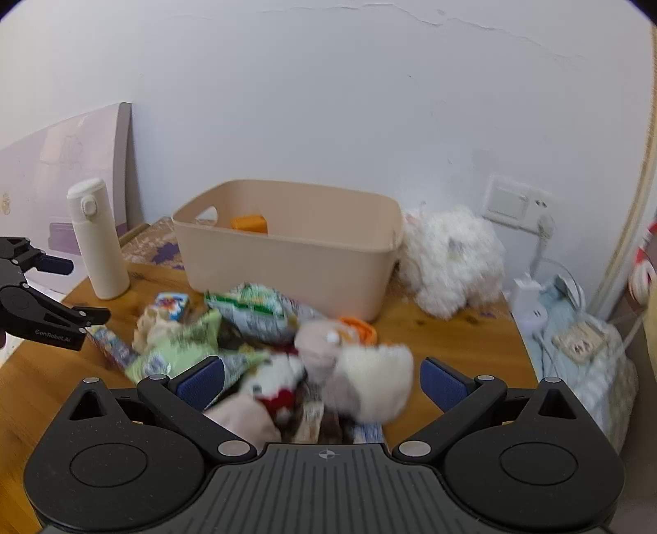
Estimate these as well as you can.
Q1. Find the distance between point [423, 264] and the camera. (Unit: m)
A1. In this image, the depth of point [423, 264] is roughly 0.399 m.

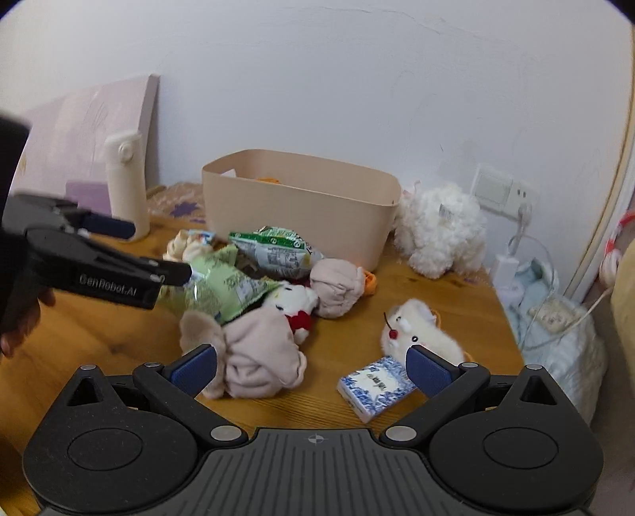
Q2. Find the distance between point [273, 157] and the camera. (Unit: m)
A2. In this image, the depth of point [273, 157] is roughly 0.532 m.

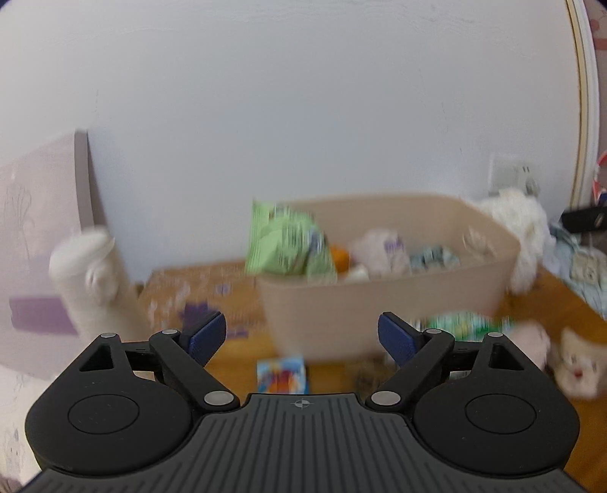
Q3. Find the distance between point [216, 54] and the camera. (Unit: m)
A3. In this image, the depth of point [216, 54] is roughly 0.349 m.

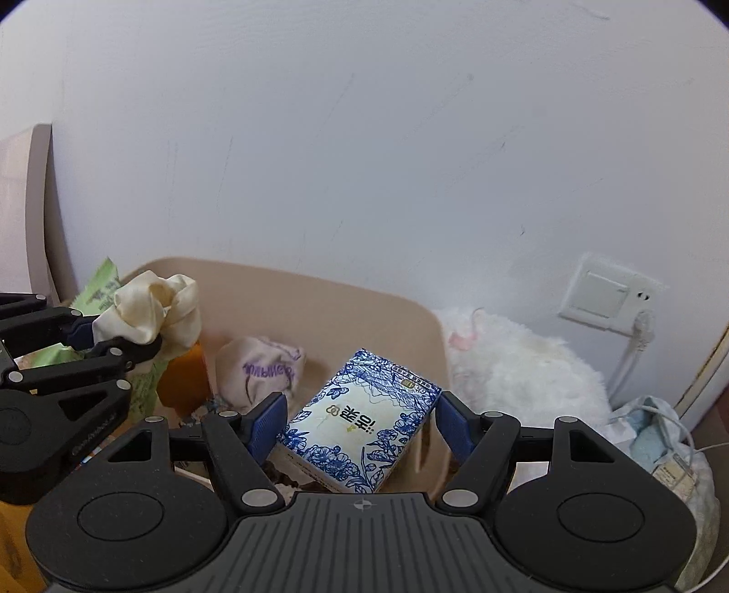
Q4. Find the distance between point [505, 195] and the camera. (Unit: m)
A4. In this image, the depth of point [505, 195] is roughly 0.312 m.

